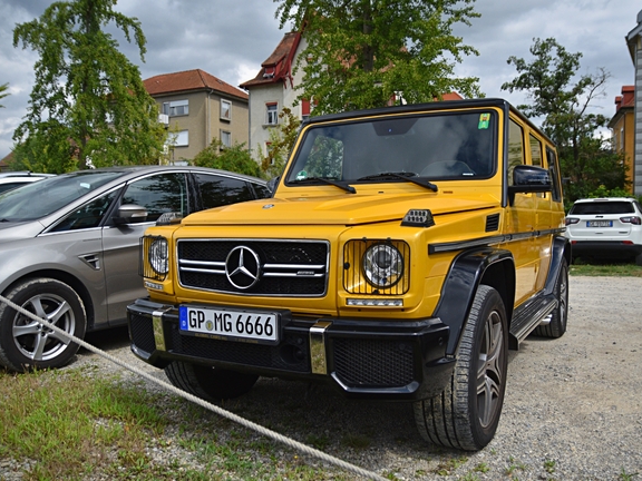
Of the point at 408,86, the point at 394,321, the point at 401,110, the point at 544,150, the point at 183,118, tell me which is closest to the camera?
the point at 394,321

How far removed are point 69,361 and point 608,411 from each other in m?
4.01

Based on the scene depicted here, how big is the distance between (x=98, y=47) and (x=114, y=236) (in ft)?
50.7

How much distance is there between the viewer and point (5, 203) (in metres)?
5.46

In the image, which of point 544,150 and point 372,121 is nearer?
point 372,121

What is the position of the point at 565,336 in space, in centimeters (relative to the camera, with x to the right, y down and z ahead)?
(254, 100, 605)

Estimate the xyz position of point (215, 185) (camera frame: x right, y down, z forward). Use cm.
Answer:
(-110, -58, 619)

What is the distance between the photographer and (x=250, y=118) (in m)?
38.2

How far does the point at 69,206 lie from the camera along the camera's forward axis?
16.5ft

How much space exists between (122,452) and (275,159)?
26107mm

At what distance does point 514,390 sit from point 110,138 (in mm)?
17259

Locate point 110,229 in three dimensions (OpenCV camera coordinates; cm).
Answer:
(-182, -9, 516)

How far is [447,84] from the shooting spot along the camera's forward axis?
48.6 feet

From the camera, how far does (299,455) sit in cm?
310

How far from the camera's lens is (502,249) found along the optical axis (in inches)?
135

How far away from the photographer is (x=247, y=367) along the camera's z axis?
290 cm

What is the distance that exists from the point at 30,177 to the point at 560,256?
8.14 m

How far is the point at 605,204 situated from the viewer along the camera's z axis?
12.8 m

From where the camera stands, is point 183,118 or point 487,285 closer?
point 487,285

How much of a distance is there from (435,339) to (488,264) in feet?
2.09

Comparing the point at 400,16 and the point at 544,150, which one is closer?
the point at 544,150

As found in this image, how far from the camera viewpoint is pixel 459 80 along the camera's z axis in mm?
15046

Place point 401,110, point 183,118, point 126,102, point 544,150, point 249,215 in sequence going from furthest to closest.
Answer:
point 183,118
point 126,102
point 544,150
point 401,110
point 249,215
